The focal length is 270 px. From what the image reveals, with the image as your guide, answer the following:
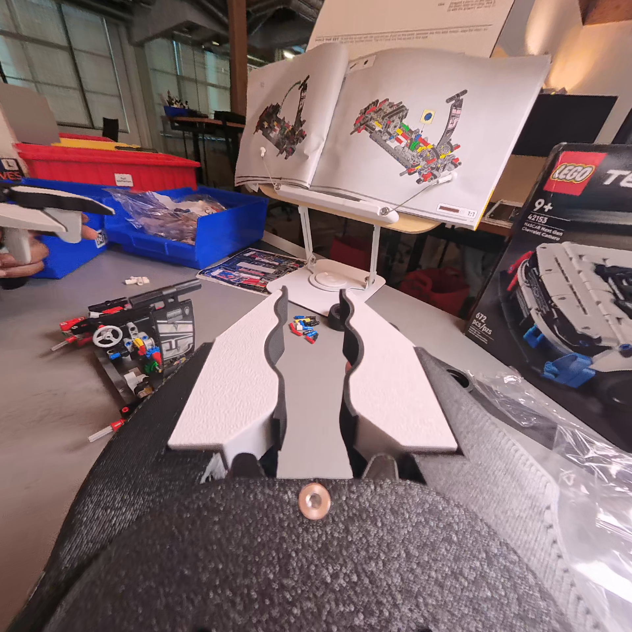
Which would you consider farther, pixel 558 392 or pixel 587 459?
pixel 558 392

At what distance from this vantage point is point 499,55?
0.337m

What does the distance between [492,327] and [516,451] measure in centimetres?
37.8

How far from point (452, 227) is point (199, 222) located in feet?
4.791

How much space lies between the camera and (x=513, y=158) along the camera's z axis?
1.240 meters

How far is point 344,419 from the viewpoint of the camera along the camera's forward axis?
0.249ft

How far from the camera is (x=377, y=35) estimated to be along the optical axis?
0.383m

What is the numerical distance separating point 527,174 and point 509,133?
126.7 cm

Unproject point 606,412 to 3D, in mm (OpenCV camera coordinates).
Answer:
(303, 101, 277)

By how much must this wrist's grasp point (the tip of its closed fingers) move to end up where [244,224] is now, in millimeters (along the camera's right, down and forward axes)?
(-165, -196, 456)

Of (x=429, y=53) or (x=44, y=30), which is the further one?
(x=44, y=30)

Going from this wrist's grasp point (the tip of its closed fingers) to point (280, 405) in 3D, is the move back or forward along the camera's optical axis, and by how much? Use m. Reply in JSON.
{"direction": "back", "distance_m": 0.080}

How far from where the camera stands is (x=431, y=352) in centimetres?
37.6

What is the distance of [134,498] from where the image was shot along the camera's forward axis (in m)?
0.053

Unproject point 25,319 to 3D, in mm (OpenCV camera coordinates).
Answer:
(-371, 4, 339)

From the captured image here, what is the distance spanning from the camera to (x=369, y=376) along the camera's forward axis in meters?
0.082

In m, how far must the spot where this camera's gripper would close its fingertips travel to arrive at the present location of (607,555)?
0.267

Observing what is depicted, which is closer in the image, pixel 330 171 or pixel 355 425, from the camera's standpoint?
pixel 355 425

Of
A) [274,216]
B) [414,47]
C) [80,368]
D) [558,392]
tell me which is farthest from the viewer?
[274,216]

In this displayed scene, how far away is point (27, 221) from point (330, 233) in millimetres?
3342

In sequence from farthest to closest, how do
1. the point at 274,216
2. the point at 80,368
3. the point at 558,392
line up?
the point at 274,216, the point at 558,392, the point at 80,368

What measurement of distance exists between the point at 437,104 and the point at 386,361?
39.6cm

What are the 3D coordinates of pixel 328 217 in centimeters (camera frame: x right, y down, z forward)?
(17.7, -144.9, 389.7)

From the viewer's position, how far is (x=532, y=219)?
323 mm

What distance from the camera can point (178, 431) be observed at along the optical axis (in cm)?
6.5

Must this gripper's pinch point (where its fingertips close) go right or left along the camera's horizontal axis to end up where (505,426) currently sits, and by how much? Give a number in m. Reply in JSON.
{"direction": "right", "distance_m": 0.201}

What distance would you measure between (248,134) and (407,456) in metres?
0.606
